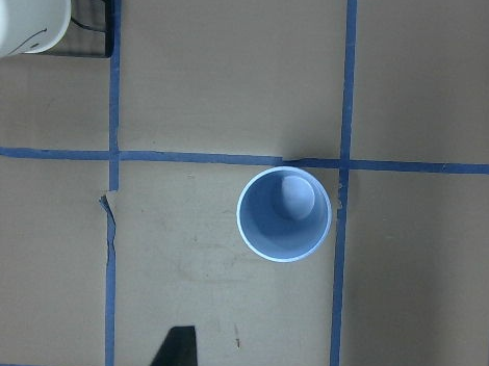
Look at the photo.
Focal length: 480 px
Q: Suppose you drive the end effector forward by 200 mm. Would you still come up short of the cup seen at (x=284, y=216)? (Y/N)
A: Y.
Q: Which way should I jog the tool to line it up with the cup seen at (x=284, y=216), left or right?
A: Left.
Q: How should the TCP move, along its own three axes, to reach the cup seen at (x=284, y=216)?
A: 34 mm left / 35 mm down / 340 mm forward.
